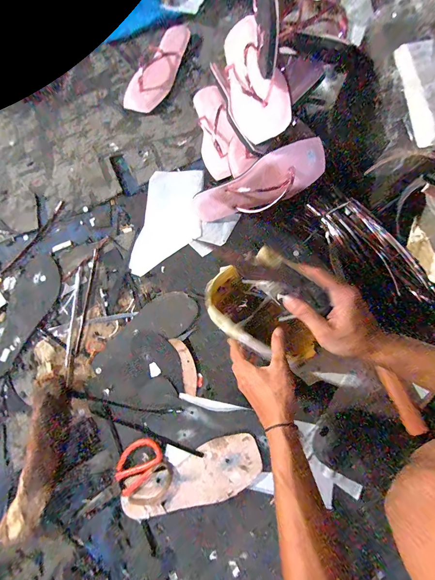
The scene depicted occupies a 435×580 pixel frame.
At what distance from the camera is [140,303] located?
574 millimetres

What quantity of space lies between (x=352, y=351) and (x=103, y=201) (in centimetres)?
57.6

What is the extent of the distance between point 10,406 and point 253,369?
0.479 meters

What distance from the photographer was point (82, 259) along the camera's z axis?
59.6 cm

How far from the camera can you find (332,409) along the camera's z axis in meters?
0.487

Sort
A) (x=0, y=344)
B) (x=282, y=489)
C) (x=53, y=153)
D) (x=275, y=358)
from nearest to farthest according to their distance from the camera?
(x=282, y=489), (x=275, y=358), (x=0, y=344), (x=53, y=153)

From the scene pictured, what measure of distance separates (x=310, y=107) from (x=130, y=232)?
0.413m

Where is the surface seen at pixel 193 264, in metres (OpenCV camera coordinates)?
(-0.049, -0.052, 0.569)

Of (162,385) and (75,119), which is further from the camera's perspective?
(75,119)

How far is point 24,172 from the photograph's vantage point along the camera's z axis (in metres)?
0.646

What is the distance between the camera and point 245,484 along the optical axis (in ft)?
1.506

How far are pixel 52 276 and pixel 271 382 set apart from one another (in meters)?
0.502

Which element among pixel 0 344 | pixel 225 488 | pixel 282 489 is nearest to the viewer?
pixel 282 489

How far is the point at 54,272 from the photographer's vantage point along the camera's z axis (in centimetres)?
59.5

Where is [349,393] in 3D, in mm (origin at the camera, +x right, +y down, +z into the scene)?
(230, 182, 487)

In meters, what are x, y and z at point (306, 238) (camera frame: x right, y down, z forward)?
(0.174, -0.099, 0.540)

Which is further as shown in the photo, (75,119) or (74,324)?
(75,119)

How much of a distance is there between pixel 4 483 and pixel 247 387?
19.19 inches

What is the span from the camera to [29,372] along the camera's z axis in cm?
53.6

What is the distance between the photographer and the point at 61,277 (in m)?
0.592

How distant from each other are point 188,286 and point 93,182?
0.330 metres

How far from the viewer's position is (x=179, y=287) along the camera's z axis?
22.19 inches

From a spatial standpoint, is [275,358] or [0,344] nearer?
[275,358]
